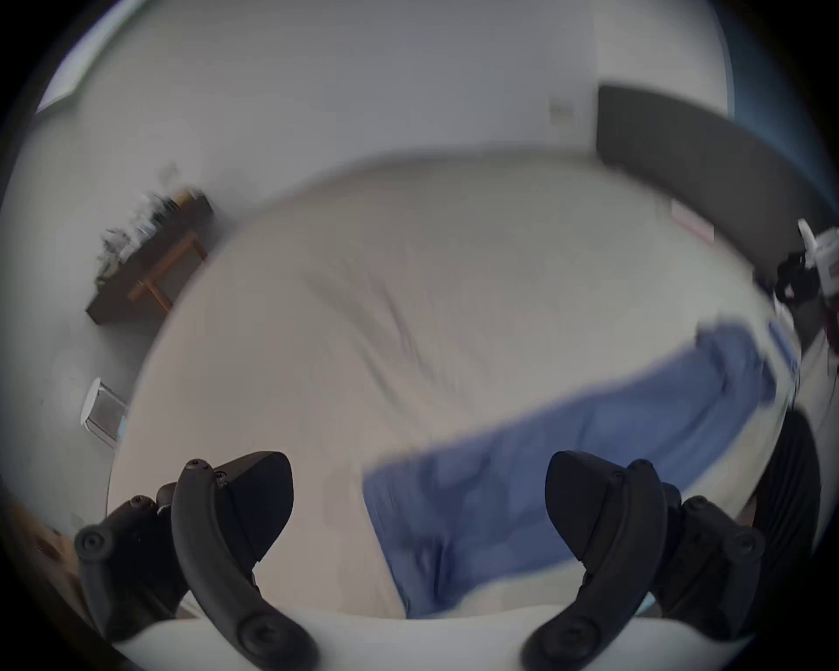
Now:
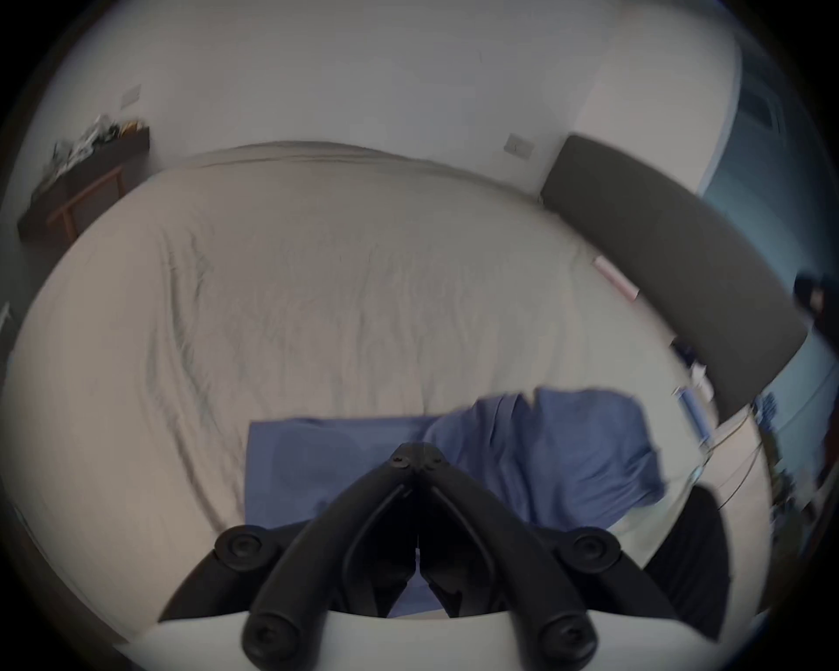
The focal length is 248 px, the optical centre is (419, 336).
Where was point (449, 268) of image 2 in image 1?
[576, 247]
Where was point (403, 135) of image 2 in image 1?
[456, 128]
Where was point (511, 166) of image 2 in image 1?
[560, 131]
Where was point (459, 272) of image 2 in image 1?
[585, 250]
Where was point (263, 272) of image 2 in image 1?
[440, 280]
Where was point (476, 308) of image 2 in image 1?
[610, 276]
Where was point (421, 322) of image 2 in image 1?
[582, 296]
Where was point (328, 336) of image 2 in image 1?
[528, 319]
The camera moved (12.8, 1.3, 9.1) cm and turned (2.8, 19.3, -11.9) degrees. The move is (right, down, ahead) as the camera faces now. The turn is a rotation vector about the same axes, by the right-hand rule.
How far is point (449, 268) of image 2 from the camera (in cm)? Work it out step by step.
Same point in image 1: (576, 247)
Lens distortion: too large to triangulate
Estimated depth ~ 38.3 cm
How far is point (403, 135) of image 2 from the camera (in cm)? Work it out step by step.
Same point in image 1: (456, 128)
Lens distortion: too large to triangulate
Estimated depth ~ 91.7 cm
